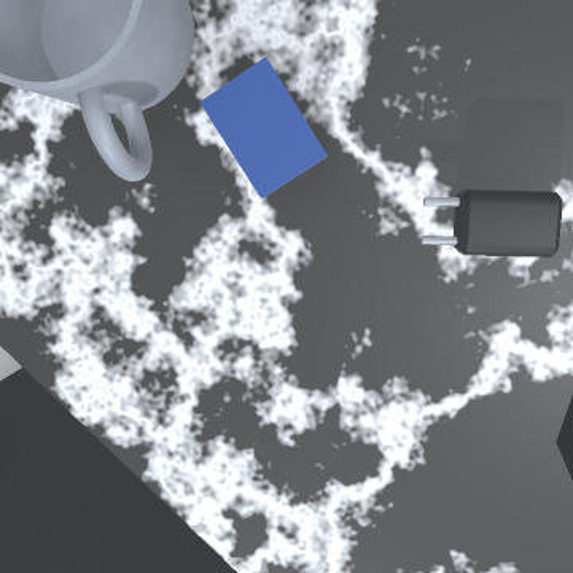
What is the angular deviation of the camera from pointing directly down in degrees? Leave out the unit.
10

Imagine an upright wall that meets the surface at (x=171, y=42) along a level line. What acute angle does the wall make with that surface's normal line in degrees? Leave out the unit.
90

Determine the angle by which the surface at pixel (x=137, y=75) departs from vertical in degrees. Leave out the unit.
0

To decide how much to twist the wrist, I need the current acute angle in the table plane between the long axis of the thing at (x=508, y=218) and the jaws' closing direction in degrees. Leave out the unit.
2

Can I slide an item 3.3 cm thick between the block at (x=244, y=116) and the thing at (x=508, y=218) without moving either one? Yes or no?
yes

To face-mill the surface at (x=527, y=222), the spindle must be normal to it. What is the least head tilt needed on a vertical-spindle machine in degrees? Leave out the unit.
0

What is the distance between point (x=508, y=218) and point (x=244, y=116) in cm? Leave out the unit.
13.3

